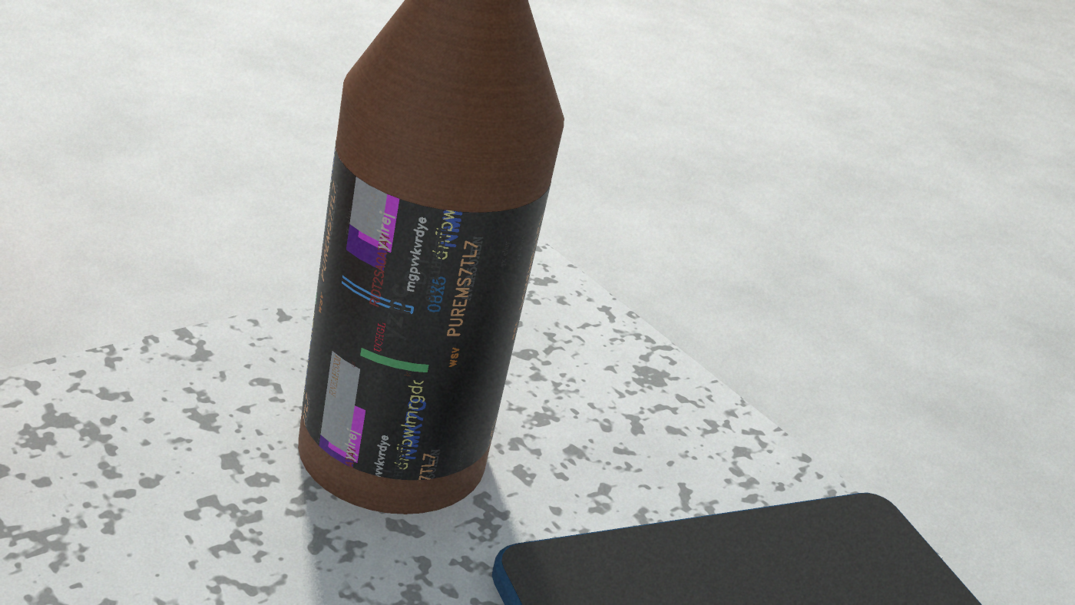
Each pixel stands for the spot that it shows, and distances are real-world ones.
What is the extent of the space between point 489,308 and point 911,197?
1.372ft

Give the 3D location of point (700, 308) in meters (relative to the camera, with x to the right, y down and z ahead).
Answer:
(0.074, 0.003, 0.574)

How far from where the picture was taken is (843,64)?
904 millimetres

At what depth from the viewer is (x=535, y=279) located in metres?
0.564

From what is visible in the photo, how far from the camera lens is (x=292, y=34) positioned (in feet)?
2.455

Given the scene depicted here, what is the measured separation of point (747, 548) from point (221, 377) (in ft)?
0.648

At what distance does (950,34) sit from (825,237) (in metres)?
0.445

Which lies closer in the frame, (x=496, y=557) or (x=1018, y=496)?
(x=496, y=557)

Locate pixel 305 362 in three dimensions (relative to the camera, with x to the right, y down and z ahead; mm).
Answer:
(-88, 23, 479)

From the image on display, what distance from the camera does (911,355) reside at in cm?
57.6

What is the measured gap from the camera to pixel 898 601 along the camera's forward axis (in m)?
0.419

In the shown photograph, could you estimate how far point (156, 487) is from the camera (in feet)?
1.335

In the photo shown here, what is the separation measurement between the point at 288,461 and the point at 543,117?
154 mm

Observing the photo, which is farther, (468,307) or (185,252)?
(185,252)

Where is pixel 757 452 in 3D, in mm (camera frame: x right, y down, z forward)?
(85, 58, 488)

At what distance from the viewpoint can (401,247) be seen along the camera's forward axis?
1.200 ft

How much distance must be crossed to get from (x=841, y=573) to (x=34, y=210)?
1.170 feet

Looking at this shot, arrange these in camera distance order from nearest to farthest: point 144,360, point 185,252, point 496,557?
1. point 496,557
2. point 144,360
3. point 185,252

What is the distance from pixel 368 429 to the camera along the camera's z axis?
0.401 m

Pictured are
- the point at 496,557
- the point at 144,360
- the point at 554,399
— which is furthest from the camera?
the point at 554,399

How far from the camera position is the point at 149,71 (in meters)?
0.667

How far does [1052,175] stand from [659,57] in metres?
0.262
